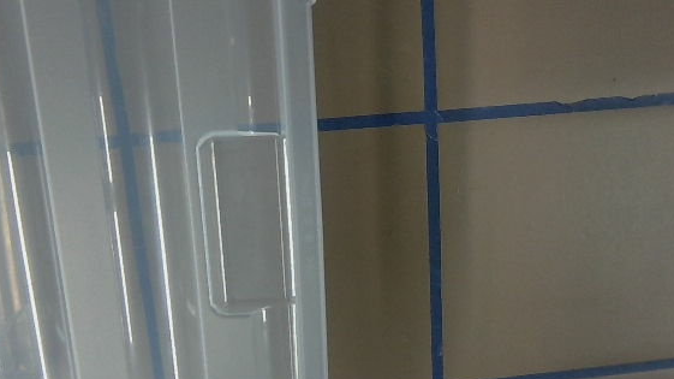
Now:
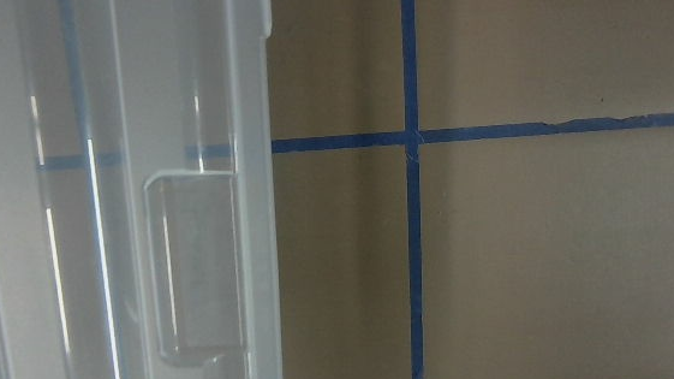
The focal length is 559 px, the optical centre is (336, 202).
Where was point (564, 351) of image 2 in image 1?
[578, 325]
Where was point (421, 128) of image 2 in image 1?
[439, 107]
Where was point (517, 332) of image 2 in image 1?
[533, 306]
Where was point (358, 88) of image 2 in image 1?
[380, 69]
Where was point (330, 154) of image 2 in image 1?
[353, 134]
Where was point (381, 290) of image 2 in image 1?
[402, 266]
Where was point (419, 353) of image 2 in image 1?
[439, 326]
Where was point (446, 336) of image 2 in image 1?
[464, 310]
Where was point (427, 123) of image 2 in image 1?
[445, 103]
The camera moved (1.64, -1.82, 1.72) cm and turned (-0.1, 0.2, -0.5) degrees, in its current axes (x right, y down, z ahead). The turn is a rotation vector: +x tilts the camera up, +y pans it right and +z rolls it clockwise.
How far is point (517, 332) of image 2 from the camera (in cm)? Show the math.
In image 1: (533, 306)
Lens distortion: small
With the camera's turn undone = (533, 306) rotated by (0.1, -0.2, 0.5) degrees = (530, 307)
Parallax in y = 307 - 332 = -25 px
Pixels from centre = 307 - 202 = 105 px
Depth = (focal length * move down - pixels from centre * move ahead) / parallax = (559 * (-1.82) - 105 * 1.72) / (-25) = (-1017.38 - 180.6) / (-25) = -1197.98 / (-25) = 47.9 cm
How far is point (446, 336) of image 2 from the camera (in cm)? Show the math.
In image 1: (464, 310)
Lens distortion: small
With the camera's turn undone = (464, 310) rotated by (0.1, -0.2, 0.5) degrees = (461, 310)
Parallax in y = 310 - 336 = -26 px
Pixels from centre = 310 - 202 = 108 px
Depth = (focal length * move down - pixels from centre * move ahead) / parallax = (559 * (-1.82) - 108 * 1.72) / (-26) = (-1017.38 - 185.76) / (-26) = -1203.14 / (-26) = 46.3 cm
